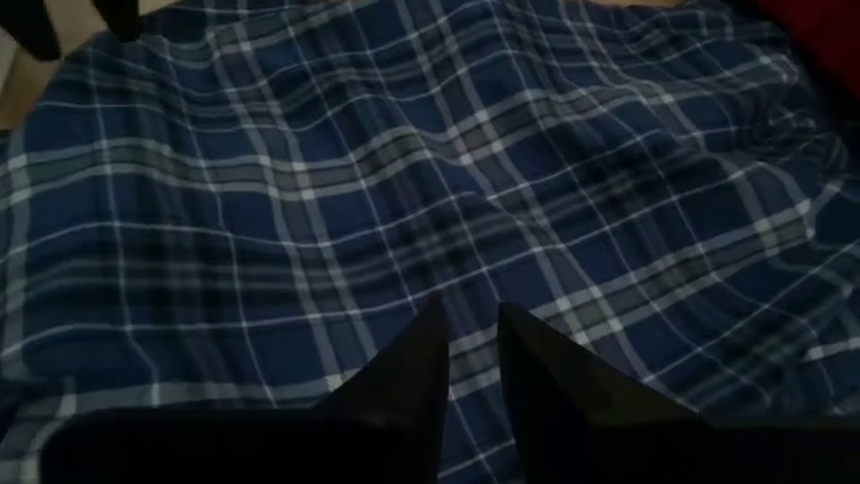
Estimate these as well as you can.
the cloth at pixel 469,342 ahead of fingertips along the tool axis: 73 millimetres
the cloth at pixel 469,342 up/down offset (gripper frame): down: 55 millimetres
